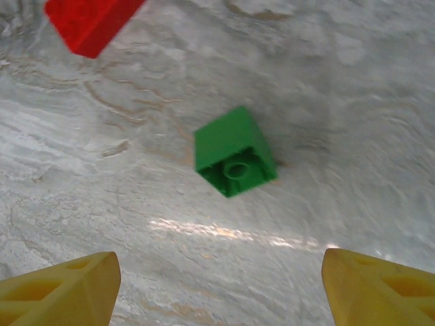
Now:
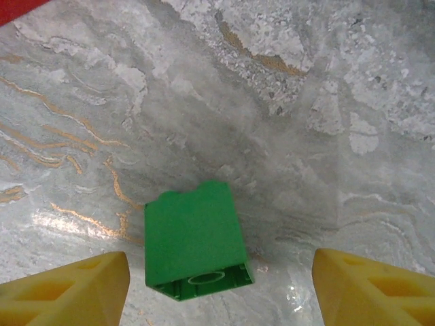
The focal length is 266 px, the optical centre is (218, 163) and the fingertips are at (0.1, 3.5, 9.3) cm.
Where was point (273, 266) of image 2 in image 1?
[297, 170]
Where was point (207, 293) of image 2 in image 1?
[245, 189]
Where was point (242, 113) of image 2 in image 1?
[250, 58]
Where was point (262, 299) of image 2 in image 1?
[293, 198]
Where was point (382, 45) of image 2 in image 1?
out of view
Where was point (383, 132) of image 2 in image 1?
[367, 41]
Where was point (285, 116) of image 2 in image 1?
[282, 51]
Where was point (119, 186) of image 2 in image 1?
[181, 128]
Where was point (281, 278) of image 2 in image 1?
[305, 179]
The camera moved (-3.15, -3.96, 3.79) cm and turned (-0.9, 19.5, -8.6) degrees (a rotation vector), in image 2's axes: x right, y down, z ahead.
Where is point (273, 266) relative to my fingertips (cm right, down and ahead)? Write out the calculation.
Same point in image 1: (297, 170)
Lens distortion: small
Corrected for the turn = (297, 170) rotated by (0.9, -19.5, 8.6) degrees = (203, 170)
Shift in y = 170 - 266 = -96 px
Pixels from centre = 170 - 163 = 7 px
Depth = (focal length × move down - pixels from centre × move ahead) / shift = (266 × (-3.96) - 7 × 3.79) / (-96) = (-1053.36 - 26.53) / (-96) = -1079.89 / (-96) = 11.2 cm
Right of the camera = (x - centre x) × depth / focal length = (273 - 218) × 11.2 / 266 = 2.3 cm
Down from the camera = (y - centre y) × depth / focal length = (266 - 163) × 11.2 / 266 = 4.3 cm
From the fingertips = (right, down, depth) - fingertips = (2.3, 4.3, 11.2) - (0.1, 3.5, 9.3) = (2.2, 0.8, 1.9) cm
Would closing now pinch that exact spot? maybe
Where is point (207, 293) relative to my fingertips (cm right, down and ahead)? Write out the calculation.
Same point in image 1: (245, 189)
Lens distortion: small
Corrected for the turn = (245, 189) rotated by (0.9, -19.5, 8.6) degrees = (149, 182)
Shift in y = 182 - 293 = -111 px
Pixels from centre = 182 - 163 = 19 px
Depth = (focal length × move down - pixels from centre × move ahead) / shift = (266 × (-3.96) - 19 × 3.79) / (-111) = (-1053.36 - 72.01) / (-111) = -1125.37 / (-111) = 10.1 cm
Right of the camera = (x - centre x) × depth / focal length = (207 - 218) × 10.1 / 266 = -0.4 cm
Down from the camera = (y - centre y) × depth / focal length = (293 - 163) × 10.1 / 266 = 4.9 cm
From the fingertips = (right, down, depth) - fingertips = (-0.4, 4.9, 10.1) - (0.1, 3.5, 9.3) = (-0.5, 1.4, 0.8) cm
Would closing now pinch that exact spot? maybe
